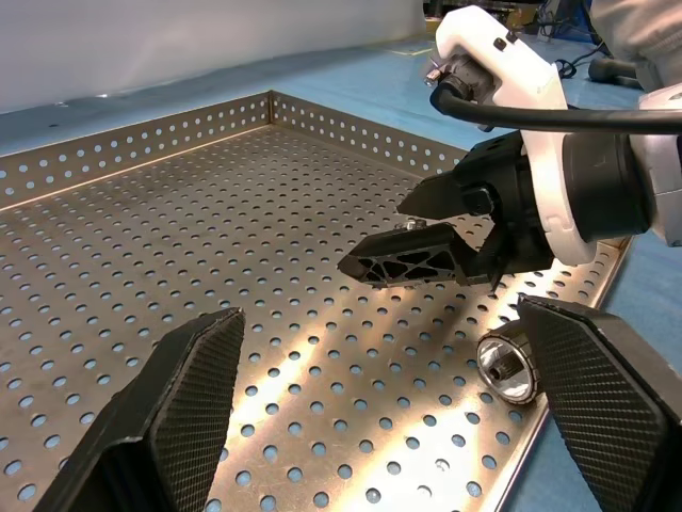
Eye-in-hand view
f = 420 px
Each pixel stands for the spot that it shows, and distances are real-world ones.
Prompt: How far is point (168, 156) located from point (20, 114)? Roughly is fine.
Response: About 24 cm.

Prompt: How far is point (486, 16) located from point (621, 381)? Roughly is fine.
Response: About 14 cm.

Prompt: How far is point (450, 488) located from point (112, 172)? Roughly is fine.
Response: About 36 cm.

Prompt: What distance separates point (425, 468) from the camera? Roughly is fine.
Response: About 18 cm.

